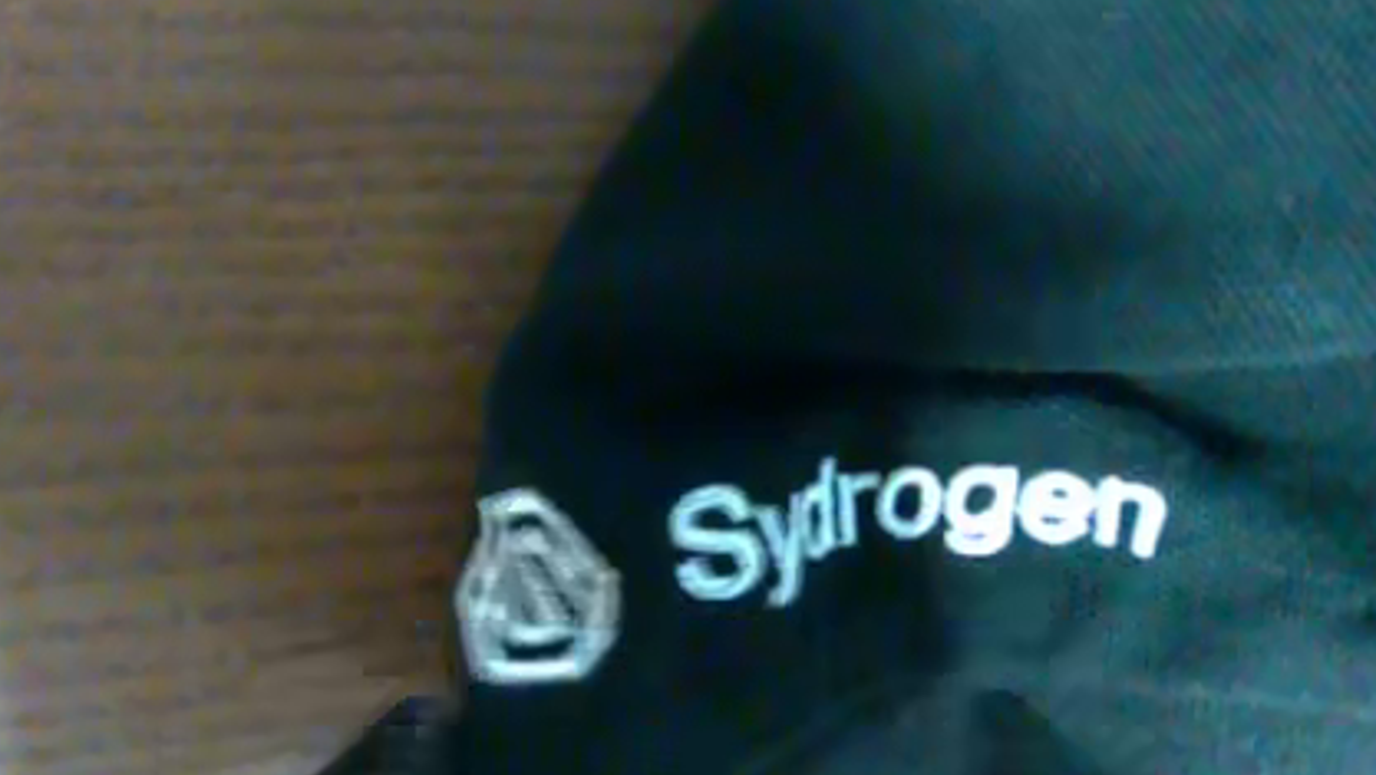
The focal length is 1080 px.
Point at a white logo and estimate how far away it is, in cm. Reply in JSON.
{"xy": [536, 598], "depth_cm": 8.6}
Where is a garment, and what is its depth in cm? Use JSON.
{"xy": [1116, 371], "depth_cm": 10.1}
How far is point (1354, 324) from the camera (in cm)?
9.6
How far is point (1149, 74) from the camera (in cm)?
9.2
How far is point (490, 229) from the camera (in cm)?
10.2
